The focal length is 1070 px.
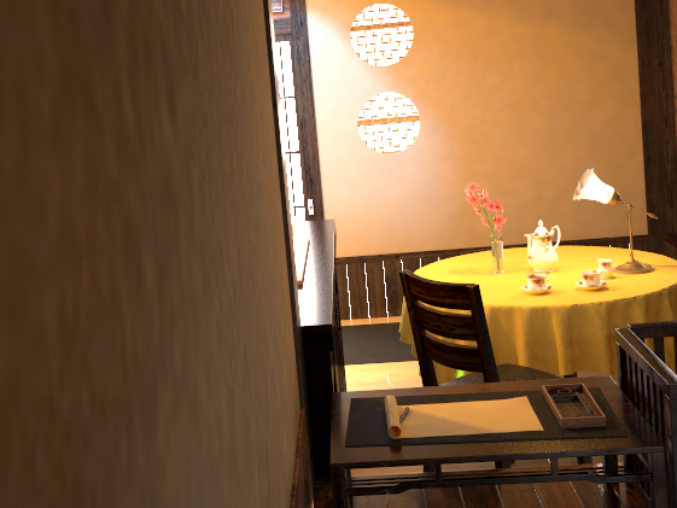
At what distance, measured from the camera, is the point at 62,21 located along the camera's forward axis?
0.84 meters

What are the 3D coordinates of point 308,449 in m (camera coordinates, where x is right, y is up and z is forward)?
(-0.10, -0.63, 3.52)

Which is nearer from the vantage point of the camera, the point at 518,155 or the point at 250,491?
the point at 250,491

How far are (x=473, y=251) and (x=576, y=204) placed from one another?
75 centimetres

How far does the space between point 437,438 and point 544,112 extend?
14.9 feet

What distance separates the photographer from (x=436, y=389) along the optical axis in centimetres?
351

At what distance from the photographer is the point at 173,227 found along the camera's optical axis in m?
1.31

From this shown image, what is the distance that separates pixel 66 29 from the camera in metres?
0.86

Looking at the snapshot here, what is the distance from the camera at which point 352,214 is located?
738 cm

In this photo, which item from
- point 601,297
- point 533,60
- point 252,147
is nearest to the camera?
point 252,147

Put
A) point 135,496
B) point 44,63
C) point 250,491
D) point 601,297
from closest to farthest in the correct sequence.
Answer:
point 44,63 → point 135,496 → point 250,491 → point 601,297

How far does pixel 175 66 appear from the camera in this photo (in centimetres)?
142

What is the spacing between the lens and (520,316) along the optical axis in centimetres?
478

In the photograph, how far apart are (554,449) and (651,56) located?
4812 millimetres

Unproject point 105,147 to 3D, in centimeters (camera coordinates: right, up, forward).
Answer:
(-21, 10, 97)

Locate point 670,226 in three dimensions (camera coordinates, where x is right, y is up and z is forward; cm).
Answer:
(220, 20, 739)

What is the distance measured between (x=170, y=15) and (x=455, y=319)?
293 centimetres

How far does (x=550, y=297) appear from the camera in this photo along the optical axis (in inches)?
193

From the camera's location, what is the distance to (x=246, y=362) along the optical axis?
2.02m

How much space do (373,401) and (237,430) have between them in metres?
1.65

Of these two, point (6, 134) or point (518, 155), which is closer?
point (6, 134)

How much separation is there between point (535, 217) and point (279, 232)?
4.49 m

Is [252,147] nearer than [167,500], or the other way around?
[167,500]
